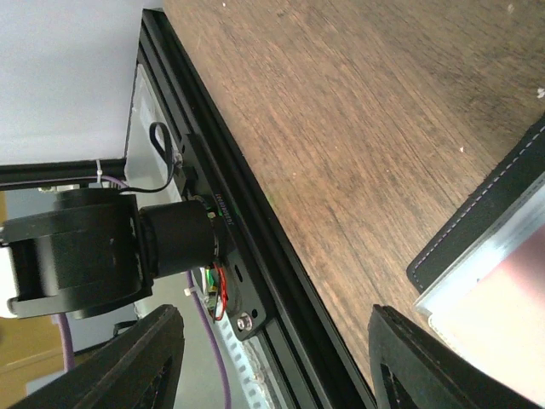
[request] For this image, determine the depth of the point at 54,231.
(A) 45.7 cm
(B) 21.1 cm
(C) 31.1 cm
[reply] (B) 21.1 cm
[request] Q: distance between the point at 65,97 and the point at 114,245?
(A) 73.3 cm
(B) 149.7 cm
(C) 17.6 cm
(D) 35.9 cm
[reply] (D) 35.9 cm
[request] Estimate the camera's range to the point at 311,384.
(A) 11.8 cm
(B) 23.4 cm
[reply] (B) 23.4 cm
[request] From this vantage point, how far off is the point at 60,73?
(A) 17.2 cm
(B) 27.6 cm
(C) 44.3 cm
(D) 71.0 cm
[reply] (C) 44.3 cm
